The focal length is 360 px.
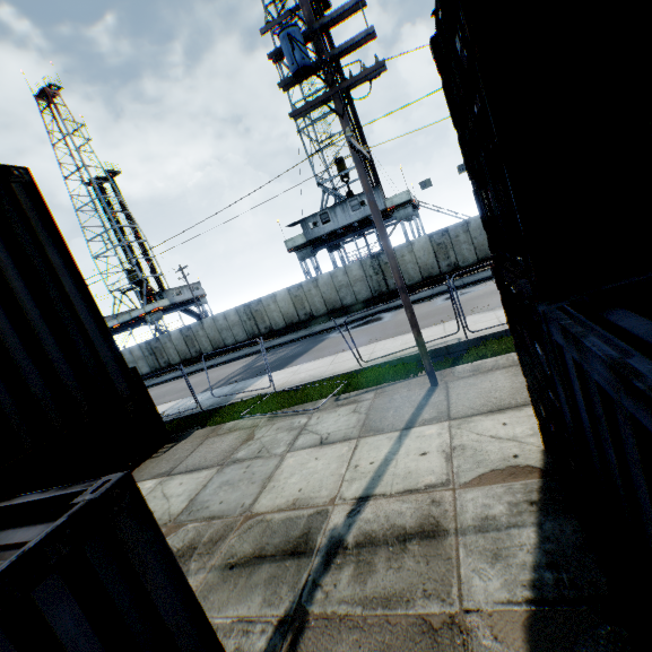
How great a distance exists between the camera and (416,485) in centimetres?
589

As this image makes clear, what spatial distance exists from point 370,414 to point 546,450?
4.37 meters

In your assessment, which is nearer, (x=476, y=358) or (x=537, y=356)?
(x=537, y=356)

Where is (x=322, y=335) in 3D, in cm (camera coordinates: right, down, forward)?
(-21, 64, 2366)

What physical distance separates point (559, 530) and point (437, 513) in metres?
1.53

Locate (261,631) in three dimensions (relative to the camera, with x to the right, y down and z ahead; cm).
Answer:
(-79, 377, 442)

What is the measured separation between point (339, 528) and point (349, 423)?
3.56 meters

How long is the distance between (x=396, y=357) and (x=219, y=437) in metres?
6.48

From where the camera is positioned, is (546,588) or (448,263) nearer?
(546,588)

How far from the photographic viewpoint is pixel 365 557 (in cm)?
488

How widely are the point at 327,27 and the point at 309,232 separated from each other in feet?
71.8

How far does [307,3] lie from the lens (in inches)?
311

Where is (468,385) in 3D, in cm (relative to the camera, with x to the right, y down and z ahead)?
(342, 146, 859)

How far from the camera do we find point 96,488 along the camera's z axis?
2493 mm

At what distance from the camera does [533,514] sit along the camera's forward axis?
451cm

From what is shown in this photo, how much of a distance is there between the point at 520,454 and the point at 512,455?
12cm

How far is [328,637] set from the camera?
4015 mm

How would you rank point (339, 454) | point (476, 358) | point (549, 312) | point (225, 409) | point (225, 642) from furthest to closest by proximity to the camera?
point (225, 409) > point (476, 358) > point (339, 454) > point (225, 642) > point (549, 312)

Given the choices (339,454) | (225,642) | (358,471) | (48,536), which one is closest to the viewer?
(48,536)

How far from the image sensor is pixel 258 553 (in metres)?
5.79

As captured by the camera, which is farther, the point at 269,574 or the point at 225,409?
the point at 225,409

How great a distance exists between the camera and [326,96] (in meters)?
8.16

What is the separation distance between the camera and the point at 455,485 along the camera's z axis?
5547 mm
